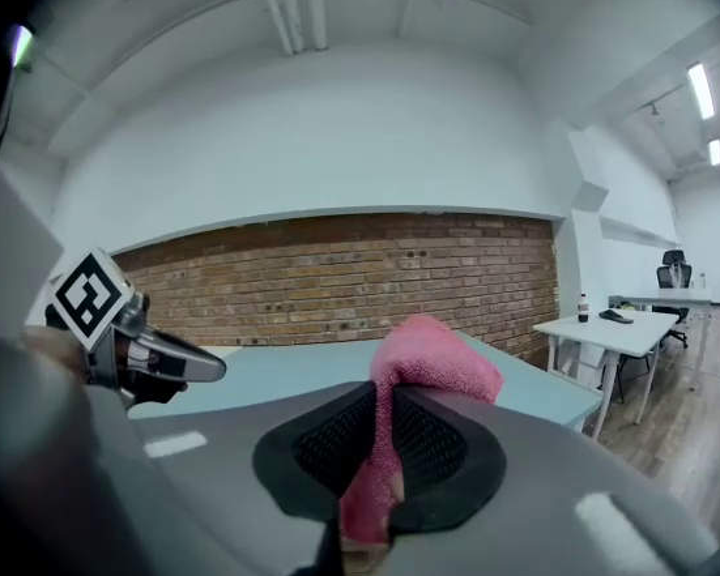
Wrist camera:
please estimate depth for the cloth at pixel (422, 359)
In m, please. Answer in JSON.
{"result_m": 0.093}
please estimate depth for the point at (320, 324)
In m, please. Answer in JSON.
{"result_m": 1.025}
please estimate depth for the point at (220, 371)
In m, please. Answer in JSON.
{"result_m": 0.163}
please estimate depth for the point at (358, 299)
In m, please. Answer in JSON.
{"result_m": 1.023}
please estimate depth for the point at (316, 362)
In m, please. Answer in JSON.
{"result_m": 0.772}
please estimate depth for the point at (482, 240)
In m, please. Answer in JSON.
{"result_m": 1.008}
Please compute the straight-line distance between the cloth at pixel (422, 359) and the point at (320, 324). In m, please. Answer in JSON.
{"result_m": 0.974}
